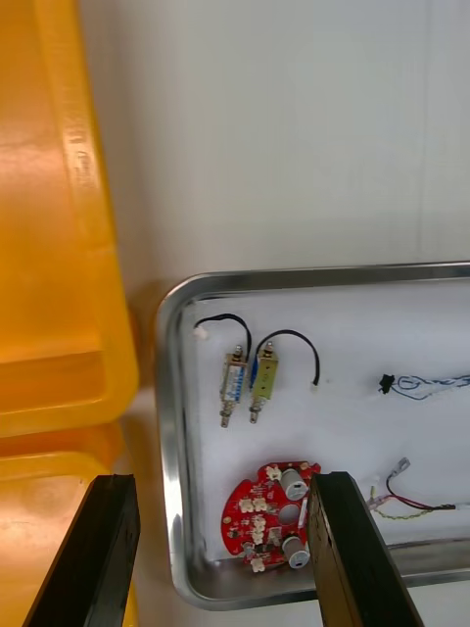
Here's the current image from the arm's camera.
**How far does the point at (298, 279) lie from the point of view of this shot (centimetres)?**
Roughly 23.7 cm.

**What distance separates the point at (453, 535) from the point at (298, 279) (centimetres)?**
Roughly 27.9 cm.

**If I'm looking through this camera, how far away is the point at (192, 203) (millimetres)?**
Roughly 249 mm.

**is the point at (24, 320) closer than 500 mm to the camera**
Yes.

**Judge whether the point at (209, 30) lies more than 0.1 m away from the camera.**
Yes.

